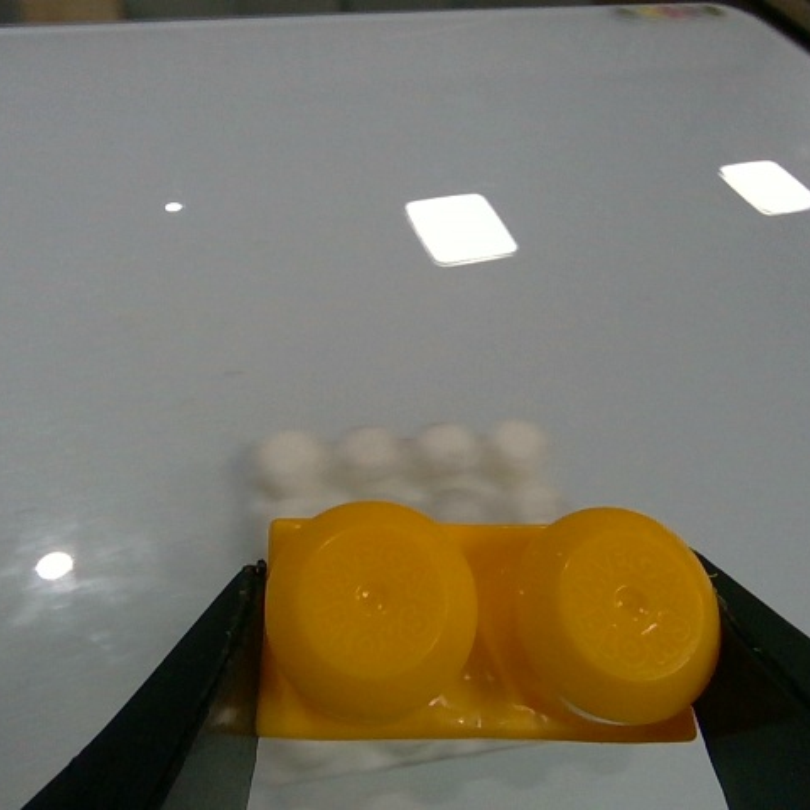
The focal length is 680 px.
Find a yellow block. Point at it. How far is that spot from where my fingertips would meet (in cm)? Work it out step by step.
Where the fingertips would meet: at (445, 557), depth ≈ 10.2 cm
Yellow block: at (417, 628), depth ≈ 7.9 cm
Forward = object depth − fingertip depth = 7.9 − 10.2 = -2.3 cm
Right of the fingertips ≈ -0.5 cm
Down from the fingertips ≈ 0.4 cm
Distance = √(forward² + right² + down²) = √((-2.3)² + (-0.5)² + 0.4²) = 2.4 cm
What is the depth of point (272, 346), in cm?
32.7
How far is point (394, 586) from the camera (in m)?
0.08
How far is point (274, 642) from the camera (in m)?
0.08
